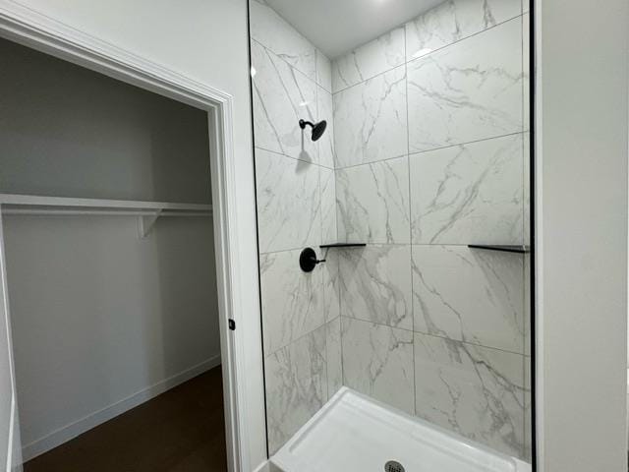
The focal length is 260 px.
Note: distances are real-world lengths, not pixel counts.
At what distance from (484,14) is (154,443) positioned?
3025mm

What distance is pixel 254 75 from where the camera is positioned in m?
1.29

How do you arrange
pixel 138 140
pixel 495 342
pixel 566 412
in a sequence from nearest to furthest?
1. pixel 566 412
2. pixel 495 342
3. pixel 138 140

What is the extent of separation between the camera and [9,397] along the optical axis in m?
0.76

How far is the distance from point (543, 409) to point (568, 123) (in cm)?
36

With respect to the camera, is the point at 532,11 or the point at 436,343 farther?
the point at 436,343

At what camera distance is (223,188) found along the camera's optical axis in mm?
1170

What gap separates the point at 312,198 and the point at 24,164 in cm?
169

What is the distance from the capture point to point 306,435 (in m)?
1.54

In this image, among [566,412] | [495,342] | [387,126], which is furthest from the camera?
[387,126]

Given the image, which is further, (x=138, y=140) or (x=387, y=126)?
(x=138, y=140)

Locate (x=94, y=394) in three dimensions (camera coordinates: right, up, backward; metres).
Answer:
(-1.50, -1.08, -1.74)

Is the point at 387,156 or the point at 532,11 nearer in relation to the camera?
the point at 532,11

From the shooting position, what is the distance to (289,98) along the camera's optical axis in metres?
1.50

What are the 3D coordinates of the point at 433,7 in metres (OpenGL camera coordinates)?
(0.65, 1.24, -1.39)

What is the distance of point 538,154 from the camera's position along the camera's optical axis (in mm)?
347

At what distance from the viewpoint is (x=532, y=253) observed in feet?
1.36

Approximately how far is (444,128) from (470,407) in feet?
5.06

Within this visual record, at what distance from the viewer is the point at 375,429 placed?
1592mm

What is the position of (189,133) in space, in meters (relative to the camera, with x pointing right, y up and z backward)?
(-1.14, 0.93, -2.31)

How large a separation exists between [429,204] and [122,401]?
8.27 feet

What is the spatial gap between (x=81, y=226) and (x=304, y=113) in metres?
1.64

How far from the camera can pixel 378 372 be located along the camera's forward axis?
173 cm
